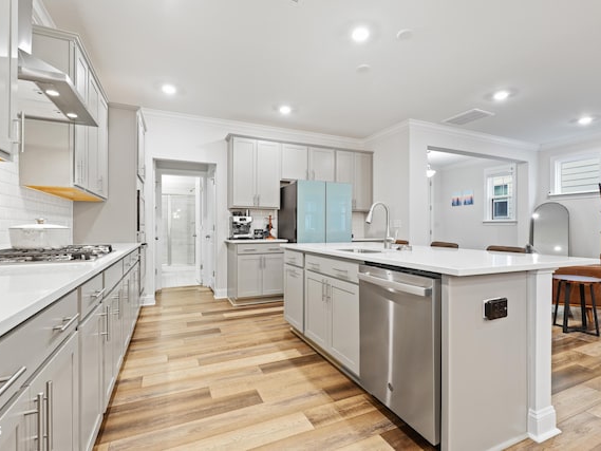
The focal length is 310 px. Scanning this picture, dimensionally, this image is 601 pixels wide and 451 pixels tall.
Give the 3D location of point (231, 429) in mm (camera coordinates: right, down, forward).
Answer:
(-378, 1123, 1692)

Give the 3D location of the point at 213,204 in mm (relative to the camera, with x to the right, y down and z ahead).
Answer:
(-1393, -340, 4948)

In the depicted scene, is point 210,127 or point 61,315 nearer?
point 61,315

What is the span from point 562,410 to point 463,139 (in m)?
4.55

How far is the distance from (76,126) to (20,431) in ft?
7.52

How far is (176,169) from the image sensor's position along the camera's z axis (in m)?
5.26

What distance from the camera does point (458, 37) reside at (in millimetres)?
2708

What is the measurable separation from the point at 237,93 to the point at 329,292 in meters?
2.86

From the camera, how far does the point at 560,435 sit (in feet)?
5.27

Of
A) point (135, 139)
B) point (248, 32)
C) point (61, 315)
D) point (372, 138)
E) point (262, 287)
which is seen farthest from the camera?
point (372, 138)

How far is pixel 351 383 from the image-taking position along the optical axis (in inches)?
85.4

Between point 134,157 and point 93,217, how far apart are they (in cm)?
76

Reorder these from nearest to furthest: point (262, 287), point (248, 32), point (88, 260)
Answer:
point (88, 260)
point (248, 32)
point (262, 287)

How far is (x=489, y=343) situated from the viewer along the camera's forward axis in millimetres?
1488

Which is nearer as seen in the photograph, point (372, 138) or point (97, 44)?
point (97, 44)

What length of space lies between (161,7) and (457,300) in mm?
2887

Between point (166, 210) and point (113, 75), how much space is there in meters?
4.79

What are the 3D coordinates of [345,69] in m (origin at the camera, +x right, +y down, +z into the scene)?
(0.49, -1.68, 3.29)

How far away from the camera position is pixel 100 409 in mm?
1586

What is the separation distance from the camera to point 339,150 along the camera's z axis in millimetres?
5458

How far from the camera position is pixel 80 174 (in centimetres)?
246

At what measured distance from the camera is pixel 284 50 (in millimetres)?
2960

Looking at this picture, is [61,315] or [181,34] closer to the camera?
[61,315]
